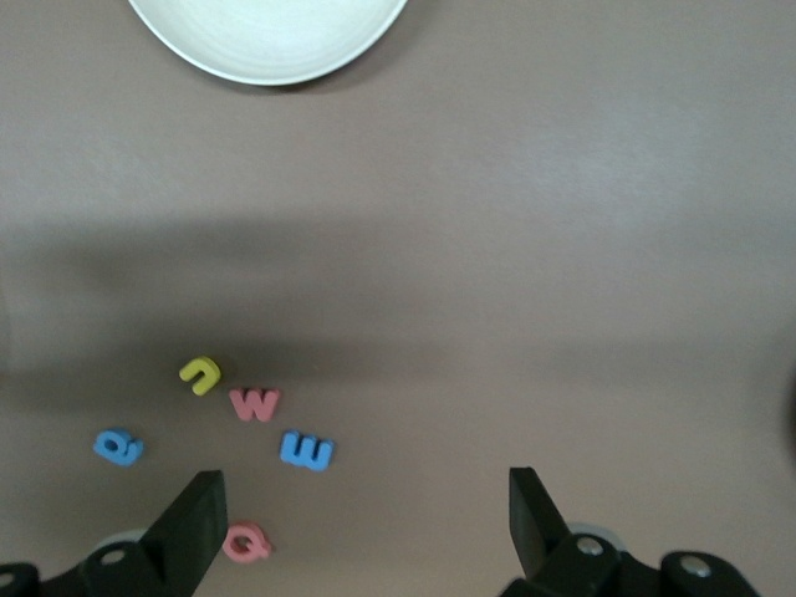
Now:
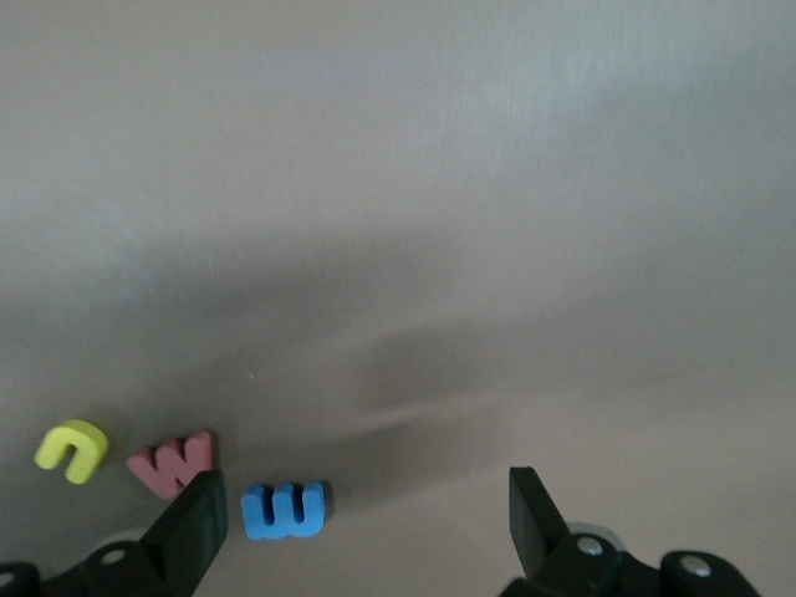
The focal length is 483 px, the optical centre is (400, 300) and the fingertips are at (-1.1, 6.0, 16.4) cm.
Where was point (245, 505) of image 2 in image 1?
[286, 440]
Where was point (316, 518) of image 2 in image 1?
[324, 460]
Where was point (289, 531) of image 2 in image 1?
[306, 464]
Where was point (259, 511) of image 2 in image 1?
[293, 446]
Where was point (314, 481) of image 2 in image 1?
[329, 439]
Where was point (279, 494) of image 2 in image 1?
[307, 440]
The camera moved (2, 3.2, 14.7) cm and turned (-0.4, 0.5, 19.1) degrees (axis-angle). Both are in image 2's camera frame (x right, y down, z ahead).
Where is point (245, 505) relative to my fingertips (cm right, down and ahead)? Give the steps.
Same point in image 1: (286, 440)
Lens distortion: small
With the camera's turn undone = (286, 440) rotated by (0.4, -0.5, -19.1) degrees = (333, 467)
Disparity in x = 333 - 245 = 88 px
Pixels from centre = 333 - 400 = -67 px
Depth = (focal length * move right - pixels from centre * move ahead) / disparity = (483 * 2 - (-67) * 14.7) / 88 = (966 - (-984.9)) / 88 = 1950.9 / 88 = 22.2 cm
Right of the camera = (x - centre x) * depth / focal length = (245 - 400) * 22.2 / 483 = -7.1 cm
Down from the camera = (y - centre y) * depth / focal length = (505 - 300) * 22.2 / 483 = 9.4 cm
Offset = (right, down, depth) - fingertips = (-7.1, 9.4, 22.2) - (-1.1, 6.0, 16.4) = (-6.0, 3.4, 5.8) cm
Between the fingers? no
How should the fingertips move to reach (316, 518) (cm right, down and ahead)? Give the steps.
Same point in image 1: (324, 460)
Lens distortion: small
With the camera's turn undone = (324, 460) rotated by (0.4, -0.5, -19.1) degrees = (376, 473)
Disparity in x = 376 - 316 = 60 px
Pixels from centre = 376 - 400 = -24 px
Depth = (focal length * move right - pixels from centre * move ahead) / disparity = (483 * 2 - (-24) * 14.7) / 60 = (966 - (-352.8)) / 60 = 1318.8 / 60 = 22.0 cm
Right of the camera = (x - centre x) * depth / focal length = (316 - 400) * 22.0 / 483 = -3.8 cm
Down from the camera = (y - centre y) * depth / focal length = (518 - 300) * 22.0 / 483 = 9.9 cm
Offset = (right, down, depth) - fingertips = (-3.8, 9.9, 22.0) - (-1.1, 6.0, 16.4) = (-2.7, 3.9, 5.6) cm
Between the fingers? no
